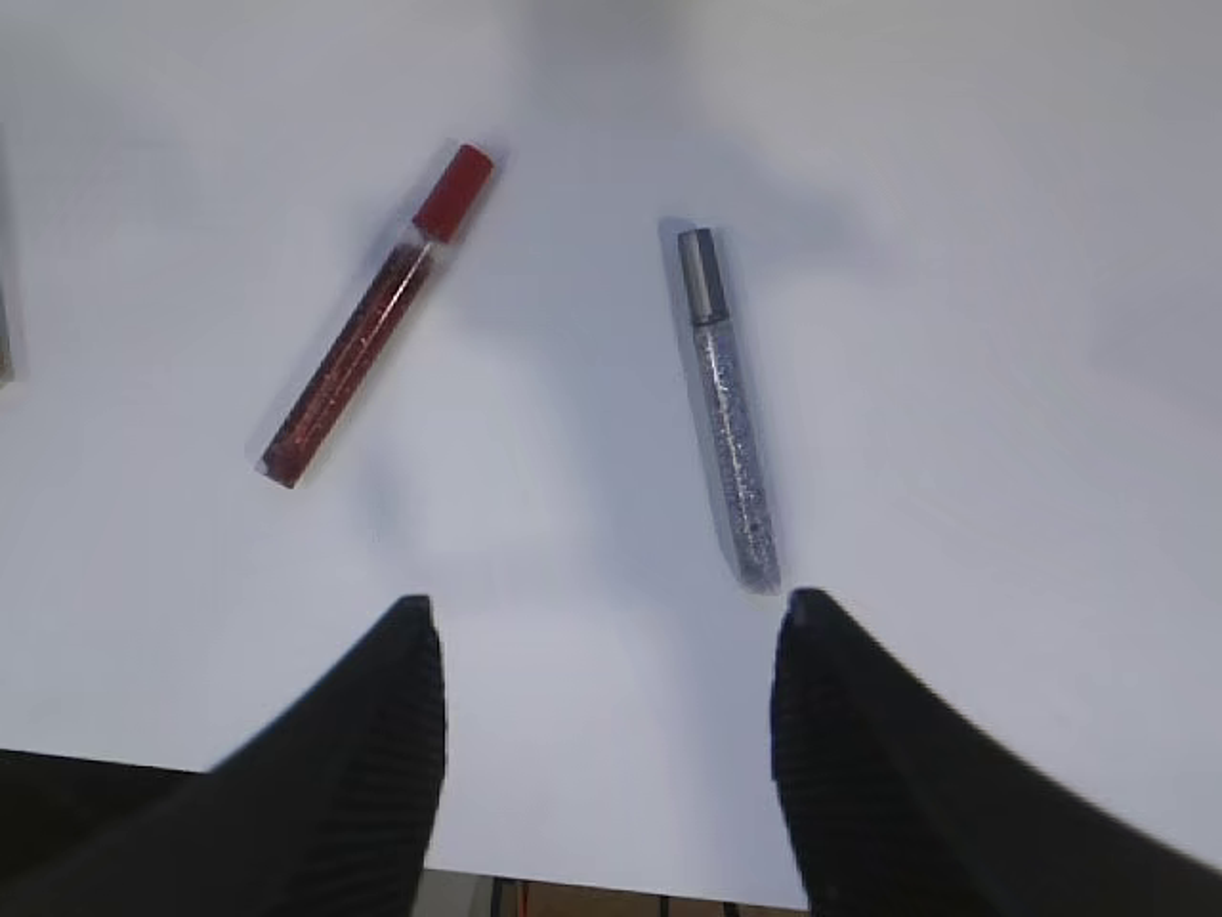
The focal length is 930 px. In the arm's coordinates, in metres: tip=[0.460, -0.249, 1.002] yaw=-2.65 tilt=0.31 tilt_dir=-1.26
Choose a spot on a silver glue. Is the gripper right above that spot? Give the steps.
Silver glue: pixel (730, 409)
Where the gripper would land: (561, 419)
Gap right in the image ≈ 0.059 m
Gap up in the image ≈ 0.004 m
Image right, in the arm's axes = (cos(yaw), sin(yaw)) = (cos(-2.65), sin(-2.65)) = (-0.882, -0.472)
Image up, in the arm's axes = (-sin(yaw), cos(yaw)) = (0.472, -0.882)
Move = gap right × image right + gap up × image up = 0.059 × (-0.882, -0.472) + 0.004 × (0.472, -0.882) = (-0.050, -0.031) m
Goal = tip + move = (0.460, -0.249) + (-0.050, -0.031) = (0.410, -0.280) m
Distance to move = √((-0.050)² + (-0.031)²) = 0.059 m
Lined up (within 0.02 m)? 0.059 ≥ 0.02, so no
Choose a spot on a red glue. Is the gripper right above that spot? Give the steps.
Red glue: pixel (375, 344)
Where the gripper would land: (561, 419)
Gap right in the image ≈ -0.061 m
Gap up in the image ≈ 0.027 m
Image right, in the arm's axes = (cos(yaw), sin(yaw)) = (cos(-2.65), sin(-2.65)) = (-0.882, -0.472)
Image up, in the arm's axes = (-sin(yaw), cos(yaw)) = (0.472, -0.882)
Move = gap right × image right + gap up × image up = -0.061 × (-0.882, -0.472) + 0.027 × (0.472, -0.882) = (0.067, 0.005) m
Goal = tip + move = (0.460, -0.249) + (0.067, 0.005) = (0.527, -0.244) m
Distance to move = √(0.067² + 0.005²) = 0.067 m
Lined up (within 0.02 m)? 0.067 ≥ 0.02, so no
